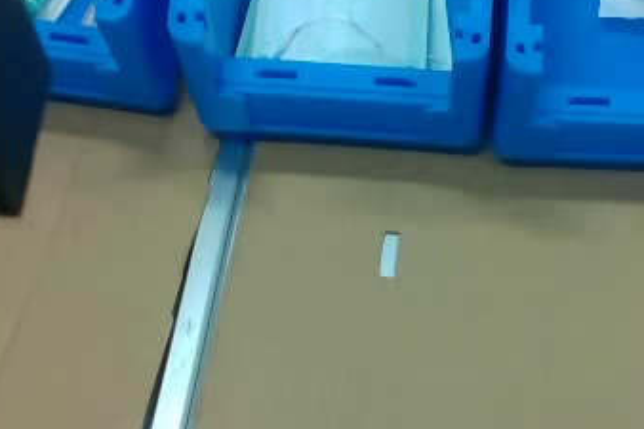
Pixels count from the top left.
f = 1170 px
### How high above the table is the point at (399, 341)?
0.000 m.

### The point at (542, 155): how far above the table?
0.018 m.

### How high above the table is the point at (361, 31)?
0.031 m.

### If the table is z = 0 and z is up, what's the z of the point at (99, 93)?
0.020 m.

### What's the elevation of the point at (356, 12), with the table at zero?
0.031 m.

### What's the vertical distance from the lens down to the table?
0.511 m.

